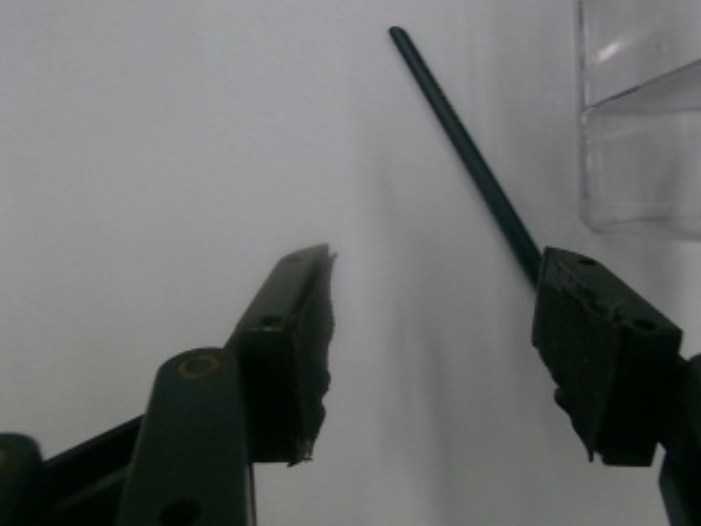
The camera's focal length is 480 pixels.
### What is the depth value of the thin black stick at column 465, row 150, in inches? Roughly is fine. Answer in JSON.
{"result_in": 6}

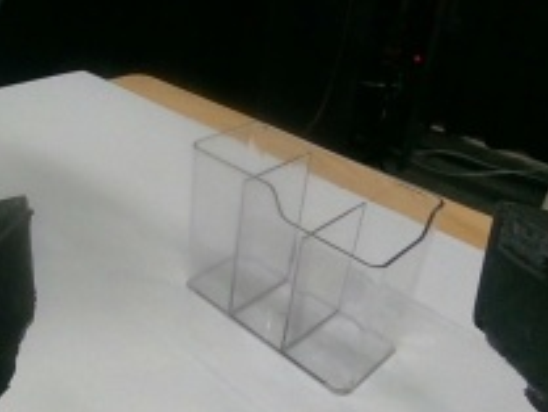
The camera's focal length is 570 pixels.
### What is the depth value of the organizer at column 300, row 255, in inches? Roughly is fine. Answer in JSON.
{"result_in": 12}

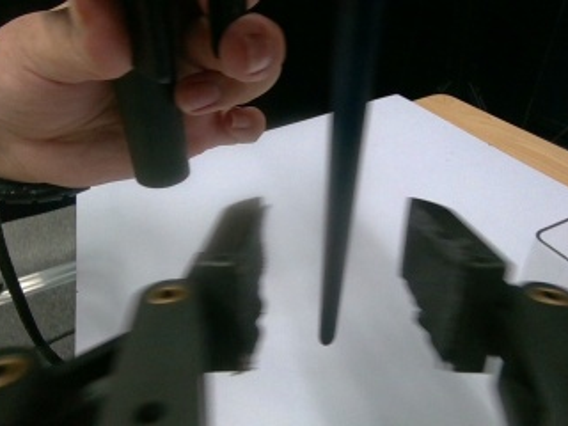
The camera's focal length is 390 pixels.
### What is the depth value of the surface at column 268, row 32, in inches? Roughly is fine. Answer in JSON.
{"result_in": 5}

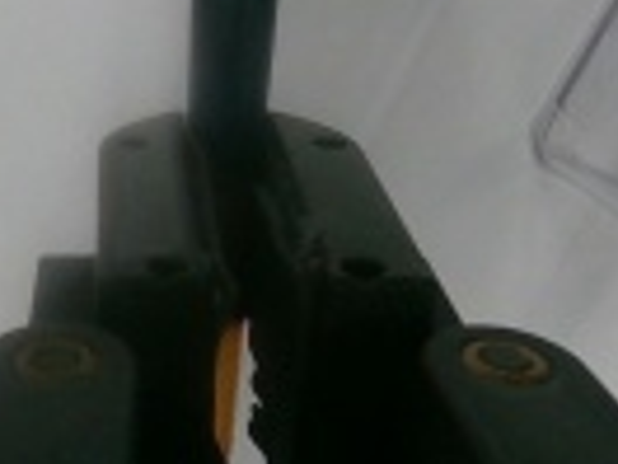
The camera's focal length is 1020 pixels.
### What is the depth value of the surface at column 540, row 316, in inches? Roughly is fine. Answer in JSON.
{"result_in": 10}

